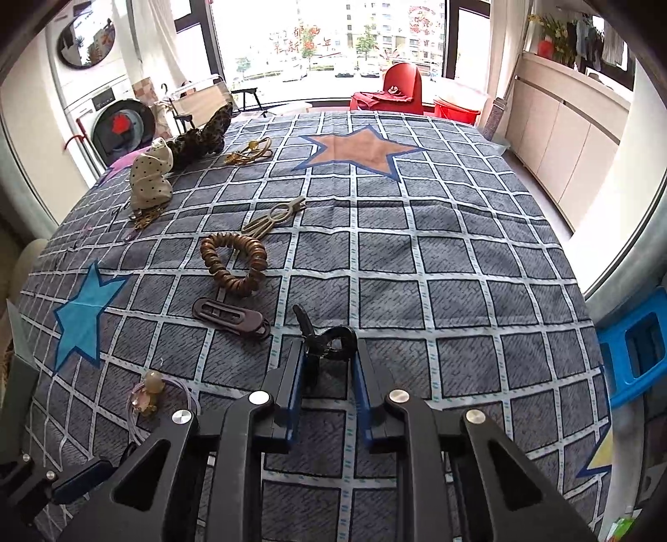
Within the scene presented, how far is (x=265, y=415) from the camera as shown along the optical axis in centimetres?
7.3

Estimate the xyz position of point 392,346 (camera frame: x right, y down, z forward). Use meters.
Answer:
(0.035, 0.032, 0.129)

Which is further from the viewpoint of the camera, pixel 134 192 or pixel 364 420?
pixel 134 192

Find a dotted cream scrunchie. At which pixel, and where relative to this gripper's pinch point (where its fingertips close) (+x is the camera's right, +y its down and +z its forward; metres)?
(150, 179), offset (-0.197, -0.153, 0.090)

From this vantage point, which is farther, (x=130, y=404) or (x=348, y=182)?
(x=348, y=182)

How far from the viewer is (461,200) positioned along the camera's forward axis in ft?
0.647

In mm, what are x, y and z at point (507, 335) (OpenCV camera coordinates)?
(110, 31, 125)

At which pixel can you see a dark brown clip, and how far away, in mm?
(231, 319), 143 mm

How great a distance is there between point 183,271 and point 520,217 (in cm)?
29.8

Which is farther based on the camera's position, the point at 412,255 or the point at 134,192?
the point at 134,192

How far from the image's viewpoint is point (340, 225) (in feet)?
0.607

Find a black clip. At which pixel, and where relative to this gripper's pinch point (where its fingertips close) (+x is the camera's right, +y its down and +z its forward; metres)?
(329, 340), offset (0.001, -0.010, -0.011)

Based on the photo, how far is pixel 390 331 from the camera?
5.28 inches

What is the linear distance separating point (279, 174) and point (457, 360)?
22.3 centimetres

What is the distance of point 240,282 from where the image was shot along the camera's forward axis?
148mm

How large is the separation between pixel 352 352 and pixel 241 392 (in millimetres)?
62

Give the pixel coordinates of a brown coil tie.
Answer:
(236,265)

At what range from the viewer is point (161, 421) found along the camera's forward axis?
0.356 feet

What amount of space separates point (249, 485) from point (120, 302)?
19.2 centimetres

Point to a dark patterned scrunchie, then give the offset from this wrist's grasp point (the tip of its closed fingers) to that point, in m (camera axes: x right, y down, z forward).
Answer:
(200, 138), offset (-0.160, -0.222, 0.129)

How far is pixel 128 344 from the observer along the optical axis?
0.138 meters

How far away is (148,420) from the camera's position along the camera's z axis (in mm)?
108

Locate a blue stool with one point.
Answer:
[634,350]
